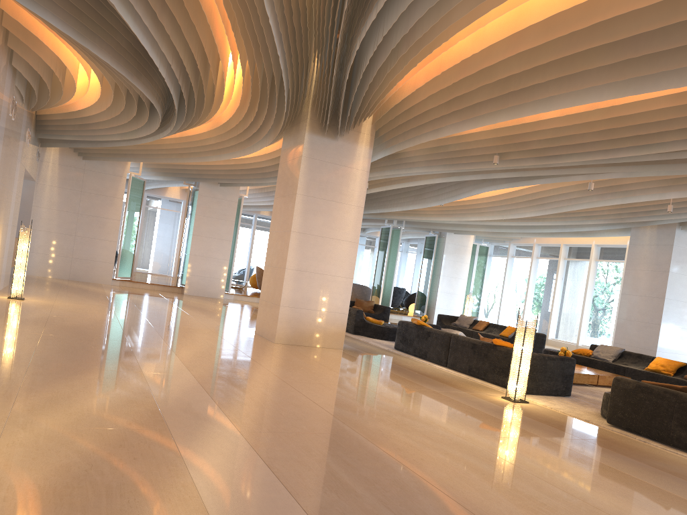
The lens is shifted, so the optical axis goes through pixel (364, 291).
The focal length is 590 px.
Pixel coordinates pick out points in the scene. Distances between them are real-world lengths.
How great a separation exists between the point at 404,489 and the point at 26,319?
272 inches

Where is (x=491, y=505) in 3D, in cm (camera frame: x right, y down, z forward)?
(77, 130, 362)

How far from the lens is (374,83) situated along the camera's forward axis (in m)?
8.09

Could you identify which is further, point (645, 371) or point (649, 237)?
point (649, 237)

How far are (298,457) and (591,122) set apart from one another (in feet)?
21.5

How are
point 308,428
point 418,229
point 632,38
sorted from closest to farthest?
point 308,428 → point 632,38 → point 418,229

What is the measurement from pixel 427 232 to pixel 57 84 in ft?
47.5

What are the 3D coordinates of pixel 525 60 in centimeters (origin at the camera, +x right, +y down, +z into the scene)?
(175, -251, 643)

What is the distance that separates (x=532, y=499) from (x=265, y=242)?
24400 millimetres

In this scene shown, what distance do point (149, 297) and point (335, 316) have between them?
7.19m

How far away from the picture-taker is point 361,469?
3.94m

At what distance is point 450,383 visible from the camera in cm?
835

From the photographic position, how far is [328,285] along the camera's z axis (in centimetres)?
1018

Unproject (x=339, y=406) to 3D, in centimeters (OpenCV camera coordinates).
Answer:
(-24, 111, 580)

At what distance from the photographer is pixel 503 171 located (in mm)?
10911

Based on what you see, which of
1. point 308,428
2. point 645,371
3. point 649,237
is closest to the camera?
point 308,428

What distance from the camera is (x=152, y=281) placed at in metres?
19.2

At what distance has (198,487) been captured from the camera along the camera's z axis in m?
3.22

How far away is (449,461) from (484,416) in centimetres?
200

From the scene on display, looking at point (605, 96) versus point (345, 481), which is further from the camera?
point (605, 96)

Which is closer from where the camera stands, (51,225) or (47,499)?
(47,499)

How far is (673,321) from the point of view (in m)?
14.0

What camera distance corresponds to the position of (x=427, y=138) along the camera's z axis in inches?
360
